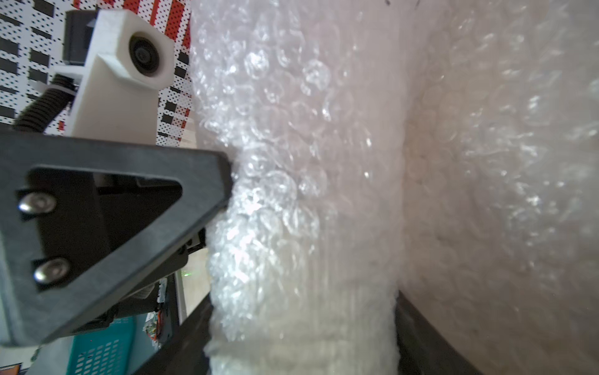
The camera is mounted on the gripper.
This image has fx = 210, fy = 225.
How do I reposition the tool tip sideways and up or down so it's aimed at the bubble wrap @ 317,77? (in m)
0.004 m right / 0.087 m up
